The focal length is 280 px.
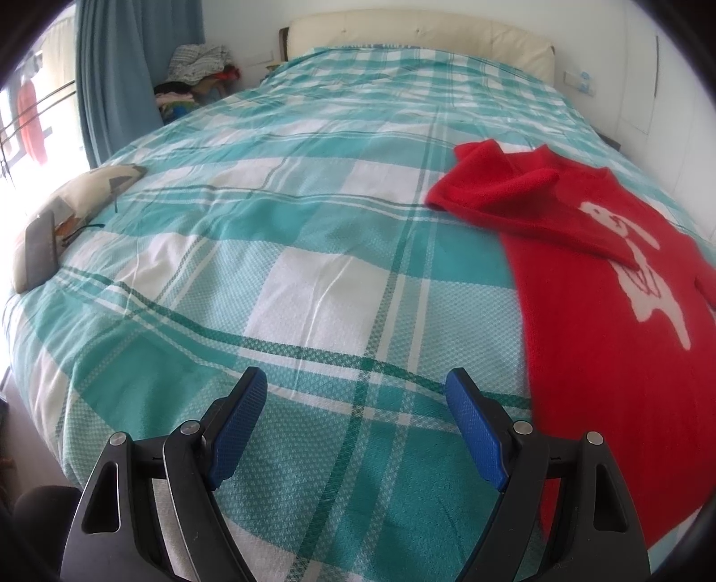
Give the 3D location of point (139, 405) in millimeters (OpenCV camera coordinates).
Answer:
(-110, 55, 101)

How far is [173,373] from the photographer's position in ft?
0.415

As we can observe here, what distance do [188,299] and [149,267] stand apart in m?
0.074

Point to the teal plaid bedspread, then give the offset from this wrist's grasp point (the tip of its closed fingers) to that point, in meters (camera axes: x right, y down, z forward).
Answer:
(278, 251), offset (-0.056, -0.068, 0.065)

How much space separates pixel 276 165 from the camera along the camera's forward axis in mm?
306

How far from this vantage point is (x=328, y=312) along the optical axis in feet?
0.509

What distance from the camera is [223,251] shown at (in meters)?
0.203

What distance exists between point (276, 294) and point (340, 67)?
146.4 centimetres

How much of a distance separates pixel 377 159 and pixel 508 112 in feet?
2.136

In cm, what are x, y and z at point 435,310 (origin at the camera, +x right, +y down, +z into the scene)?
(4.7, 0.8, 15.8)

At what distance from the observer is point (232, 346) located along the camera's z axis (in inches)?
5.84

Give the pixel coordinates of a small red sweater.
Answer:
(600,286)

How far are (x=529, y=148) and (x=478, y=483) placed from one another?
1.532ft

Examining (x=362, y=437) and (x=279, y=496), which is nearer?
(x=279, y=496)

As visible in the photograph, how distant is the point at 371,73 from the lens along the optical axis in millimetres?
993

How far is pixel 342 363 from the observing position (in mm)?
133

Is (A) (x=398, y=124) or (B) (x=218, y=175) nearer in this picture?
(B) (x=218, y=175)

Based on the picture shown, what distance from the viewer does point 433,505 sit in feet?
0.271

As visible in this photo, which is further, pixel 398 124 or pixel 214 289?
pixel 398 124
